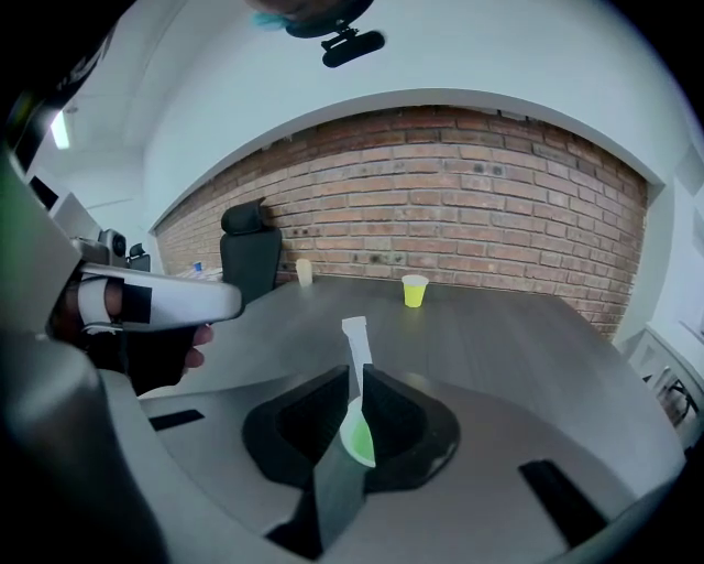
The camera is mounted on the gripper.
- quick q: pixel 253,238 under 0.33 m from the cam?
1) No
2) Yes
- 1) No
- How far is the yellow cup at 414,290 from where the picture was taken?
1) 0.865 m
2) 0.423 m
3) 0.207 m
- 2) 0.423 m
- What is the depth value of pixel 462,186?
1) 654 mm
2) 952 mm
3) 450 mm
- 3) 450 mm
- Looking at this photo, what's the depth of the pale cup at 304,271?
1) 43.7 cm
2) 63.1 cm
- 2) 63.1 cm
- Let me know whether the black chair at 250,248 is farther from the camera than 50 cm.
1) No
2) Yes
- 2) Yes
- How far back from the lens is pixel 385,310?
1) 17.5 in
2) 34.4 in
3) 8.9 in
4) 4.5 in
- 1) 17.5 in
